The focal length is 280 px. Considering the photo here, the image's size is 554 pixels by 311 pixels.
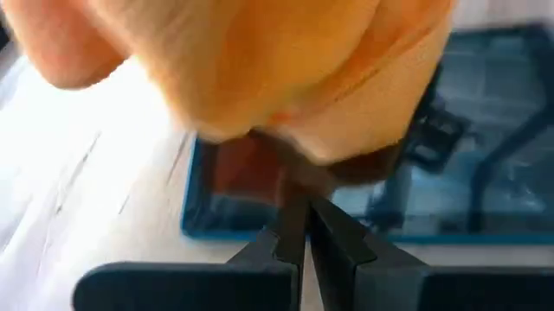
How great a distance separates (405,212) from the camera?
0.131m

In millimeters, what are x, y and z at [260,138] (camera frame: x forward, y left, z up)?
(163, 11, 11)

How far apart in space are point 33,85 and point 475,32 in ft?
1.077

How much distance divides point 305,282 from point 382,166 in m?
0.068

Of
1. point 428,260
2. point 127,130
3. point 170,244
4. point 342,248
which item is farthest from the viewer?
point 127,130

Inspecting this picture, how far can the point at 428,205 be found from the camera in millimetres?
131

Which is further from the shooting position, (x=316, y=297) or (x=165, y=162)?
(x=165, y=162)

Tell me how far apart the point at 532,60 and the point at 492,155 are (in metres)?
0.062

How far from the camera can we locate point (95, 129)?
19.8 centimetres

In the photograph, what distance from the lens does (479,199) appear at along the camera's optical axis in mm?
127

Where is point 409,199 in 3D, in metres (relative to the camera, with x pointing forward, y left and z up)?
(0.133, -0.062, -0.020)

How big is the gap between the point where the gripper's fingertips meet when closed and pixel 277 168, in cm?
4.7

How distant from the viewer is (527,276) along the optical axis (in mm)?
35

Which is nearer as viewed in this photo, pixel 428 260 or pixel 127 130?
pixel 428 260

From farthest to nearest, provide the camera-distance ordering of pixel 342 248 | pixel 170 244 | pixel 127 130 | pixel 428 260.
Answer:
pixel 127 130 → pixel 170 244 → pixel 428 260 → pixel 342 248

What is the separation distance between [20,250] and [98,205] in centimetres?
5.5

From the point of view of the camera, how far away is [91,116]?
20.4 centimetres

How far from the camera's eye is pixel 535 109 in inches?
5.39

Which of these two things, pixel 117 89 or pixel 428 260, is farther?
pixel 117 89

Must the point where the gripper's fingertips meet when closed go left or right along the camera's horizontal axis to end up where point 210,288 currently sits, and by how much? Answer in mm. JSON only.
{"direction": "left", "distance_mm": 19}

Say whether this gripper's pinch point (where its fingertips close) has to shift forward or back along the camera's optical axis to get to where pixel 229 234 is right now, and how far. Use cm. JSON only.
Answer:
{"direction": "forward", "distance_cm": 3.7}

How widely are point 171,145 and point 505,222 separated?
18.0 centimetres

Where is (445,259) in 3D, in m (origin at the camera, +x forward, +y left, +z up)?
(0.121, -0.072, -0.044)

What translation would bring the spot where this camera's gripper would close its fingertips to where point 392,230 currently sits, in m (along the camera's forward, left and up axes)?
(0.020, -0.043, -0.014)

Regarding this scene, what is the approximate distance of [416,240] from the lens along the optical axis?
12.6 centimetres

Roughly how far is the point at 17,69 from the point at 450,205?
0.347 metres

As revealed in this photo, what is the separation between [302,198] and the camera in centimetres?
10.1
